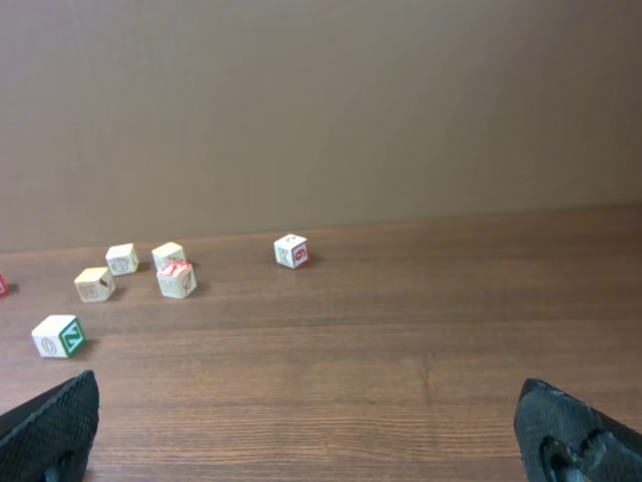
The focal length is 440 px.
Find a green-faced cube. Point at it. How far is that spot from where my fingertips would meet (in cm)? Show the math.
Where the fingertips would meet: at (306, 399), depth ≈ 9.5 cm
Green-faced cube: at (58, 335), depth ≈ 40.7 cm
Forward = object depth − fingertip depth = 40.7 − 9.5 = 31.2 cm
Right of the fingertips ≈ -23.5 cm
Down from the fingertips ≈ 5.5 cm
Distance = √(forward² + right² + down²) = √(31.2² + (-23.5)² + 5.5²) = 39.4 cm
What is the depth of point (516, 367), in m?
0.346
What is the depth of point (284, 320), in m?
0.437
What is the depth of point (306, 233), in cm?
62.4
